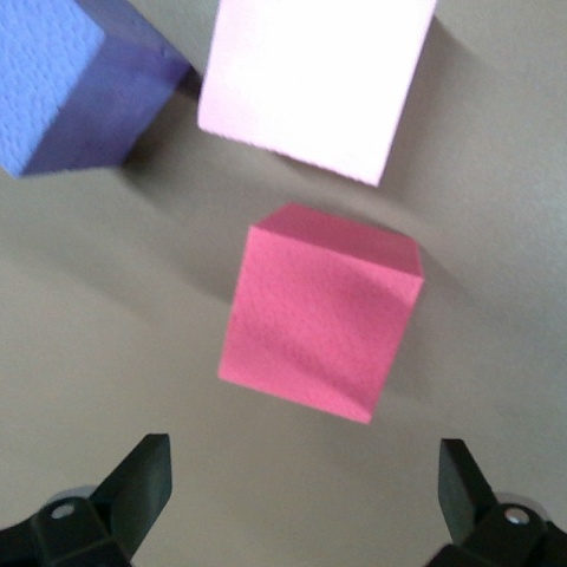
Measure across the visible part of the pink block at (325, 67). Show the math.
Physical span ≈ 6.0 cm
Opposite edges: (212, 32), (407, 94)
Apparent span = √((407 - 212)² + (94 - 32)²) = 205 px
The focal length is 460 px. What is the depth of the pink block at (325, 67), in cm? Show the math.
Depth = focal length · physical span / apparent span = 460 · 6.0 / 205 = 13.5 cm
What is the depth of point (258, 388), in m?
0.170
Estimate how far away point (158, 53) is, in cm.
16.9
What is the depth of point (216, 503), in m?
0.270
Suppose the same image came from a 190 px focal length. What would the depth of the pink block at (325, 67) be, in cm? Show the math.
Depth = focal length · physical span / apparent span = 190 · 6.0 / 205 = 5.6 cm
